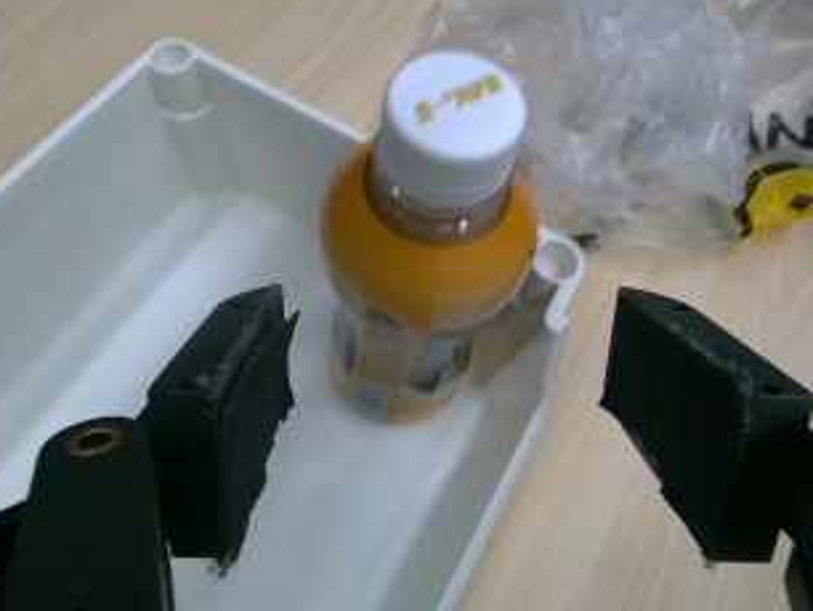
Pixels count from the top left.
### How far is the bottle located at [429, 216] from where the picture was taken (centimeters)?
approximately 13 cm

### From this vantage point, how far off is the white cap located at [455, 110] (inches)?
approximately 5 in

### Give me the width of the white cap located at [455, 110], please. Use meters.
approximately 0.03 m

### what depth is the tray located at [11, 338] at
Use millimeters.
approximately 236 mm

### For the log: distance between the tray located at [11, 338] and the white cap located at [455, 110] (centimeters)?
approximately 22 cm

